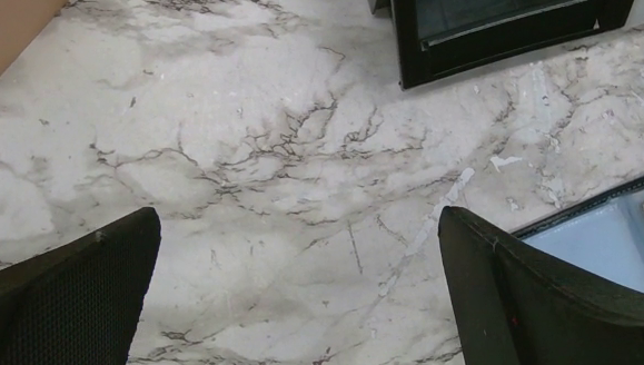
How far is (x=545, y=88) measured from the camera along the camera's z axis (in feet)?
0.907

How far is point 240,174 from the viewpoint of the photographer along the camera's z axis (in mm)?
284

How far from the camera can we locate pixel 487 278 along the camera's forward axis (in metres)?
0.110

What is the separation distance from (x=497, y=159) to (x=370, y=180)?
0.245ft

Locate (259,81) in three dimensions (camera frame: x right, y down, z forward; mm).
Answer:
(-37, -59, 281)

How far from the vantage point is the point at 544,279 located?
0.088 meters

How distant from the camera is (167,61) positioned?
0.927 feet

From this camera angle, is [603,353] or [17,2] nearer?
[603,353]

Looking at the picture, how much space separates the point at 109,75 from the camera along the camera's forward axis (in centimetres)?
28.4

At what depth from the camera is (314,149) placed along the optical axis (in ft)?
0.927

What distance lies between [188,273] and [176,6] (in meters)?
0.159

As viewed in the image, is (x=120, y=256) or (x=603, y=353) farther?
(x=120, y=256)

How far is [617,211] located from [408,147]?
0.123 metres

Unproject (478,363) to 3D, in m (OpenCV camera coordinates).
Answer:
(0.038, 0.043, 0.118)

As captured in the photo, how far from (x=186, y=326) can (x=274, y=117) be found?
135 millimetres

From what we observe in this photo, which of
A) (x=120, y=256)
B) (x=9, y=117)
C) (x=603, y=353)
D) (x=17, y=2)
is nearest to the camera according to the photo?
(x=603, y=353)

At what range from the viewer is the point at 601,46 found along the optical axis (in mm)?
274

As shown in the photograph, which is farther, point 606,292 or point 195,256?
point 195,256

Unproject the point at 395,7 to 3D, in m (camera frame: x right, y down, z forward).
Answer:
(0.032, -0.077, 0.208)

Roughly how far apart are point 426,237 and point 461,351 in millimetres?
69

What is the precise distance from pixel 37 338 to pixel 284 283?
0.206 metres

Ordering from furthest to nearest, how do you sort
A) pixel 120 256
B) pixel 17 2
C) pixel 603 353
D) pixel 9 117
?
pixel 9 117 → pixel 17 2 → pixel 120 256 → pixel 603 353

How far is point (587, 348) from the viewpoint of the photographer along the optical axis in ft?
0.232
